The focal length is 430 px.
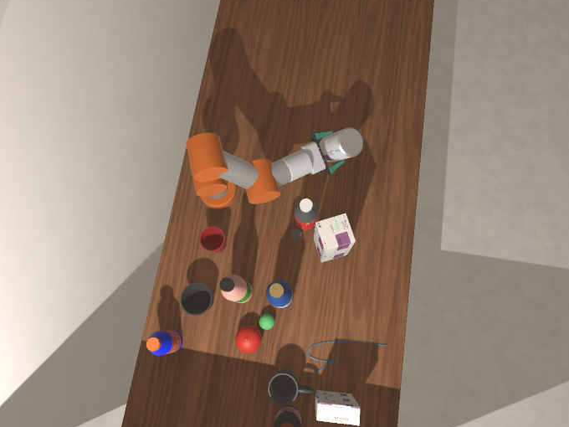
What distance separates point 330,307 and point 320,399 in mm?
244

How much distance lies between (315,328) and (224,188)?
42.5 centimetres

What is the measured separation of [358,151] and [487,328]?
1.181 m

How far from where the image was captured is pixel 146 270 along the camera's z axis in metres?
1.556

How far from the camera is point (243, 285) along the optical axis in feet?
3.254

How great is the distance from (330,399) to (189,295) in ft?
1.396

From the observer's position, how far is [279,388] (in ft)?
3.510

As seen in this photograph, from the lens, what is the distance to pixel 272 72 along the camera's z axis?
129.2 centimetres

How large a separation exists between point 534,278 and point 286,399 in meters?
1.360

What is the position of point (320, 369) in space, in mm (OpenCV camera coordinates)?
(90, 389, 1077)

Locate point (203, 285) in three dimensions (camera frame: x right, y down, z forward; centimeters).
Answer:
(-20.3, 18.1, 106.9)

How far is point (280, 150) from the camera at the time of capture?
1228 mm

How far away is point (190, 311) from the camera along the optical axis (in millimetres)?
1071

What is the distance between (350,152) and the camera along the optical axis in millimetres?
1075

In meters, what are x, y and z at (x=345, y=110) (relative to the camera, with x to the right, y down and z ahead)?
(0.176, -0.299, 1.250)

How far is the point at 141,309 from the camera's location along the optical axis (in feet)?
5.126

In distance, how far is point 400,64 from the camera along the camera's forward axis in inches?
50.32

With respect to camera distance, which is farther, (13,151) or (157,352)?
(157,352)

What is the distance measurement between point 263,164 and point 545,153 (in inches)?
62.90
